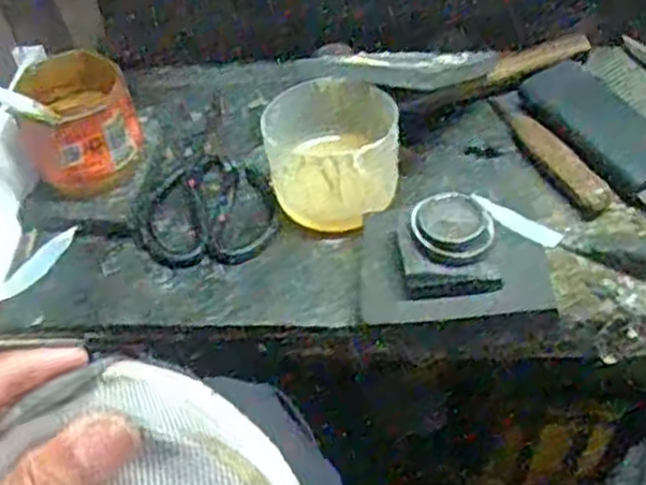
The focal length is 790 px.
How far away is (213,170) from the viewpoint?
0.612 metres

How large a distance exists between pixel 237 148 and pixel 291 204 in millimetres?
93

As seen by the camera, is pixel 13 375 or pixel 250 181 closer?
pixel 13 375

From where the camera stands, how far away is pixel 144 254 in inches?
22.27

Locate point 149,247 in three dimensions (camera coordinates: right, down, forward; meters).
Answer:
(-0.125, 0.003, 0.569)

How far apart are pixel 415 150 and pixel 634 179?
16.6 centimetres

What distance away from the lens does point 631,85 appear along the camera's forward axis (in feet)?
1.986

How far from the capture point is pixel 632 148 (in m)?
0.560

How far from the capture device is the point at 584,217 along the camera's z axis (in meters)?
0.553

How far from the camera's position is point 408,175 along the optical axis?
0.615 m

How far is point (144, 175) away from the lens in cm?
61.1

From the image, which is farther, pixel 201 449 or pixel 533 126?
pixel 533 126

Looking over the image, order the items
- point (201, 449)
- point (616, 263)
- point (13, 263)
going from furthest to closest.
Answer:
point (13, 263) > point (616, 263) > point (201, 449)

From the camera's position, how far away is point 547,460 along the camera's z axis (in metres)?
0.522

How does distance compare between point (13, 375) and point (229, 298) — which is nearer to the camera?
point (13, 375)

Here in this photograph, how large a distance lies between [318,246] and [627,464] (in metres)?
0.252

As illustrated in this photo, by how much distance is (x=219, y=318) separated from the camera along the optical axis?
53.1 cm

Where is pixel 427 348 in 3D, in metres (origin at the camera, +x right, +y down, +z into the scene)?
(0.070, 0.070, 0.527)

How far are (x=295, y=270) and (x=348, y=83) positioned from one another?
13.8cm

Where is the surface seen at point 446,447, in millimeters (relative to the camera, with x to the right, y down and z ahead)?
(81, 135, 521)

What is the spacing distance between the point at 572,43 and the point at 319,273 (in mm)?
282

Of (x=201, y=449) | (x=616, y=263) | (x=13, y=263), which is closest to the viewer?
(x=201, y=449)

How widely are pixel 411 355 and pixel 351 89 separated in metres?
0.192
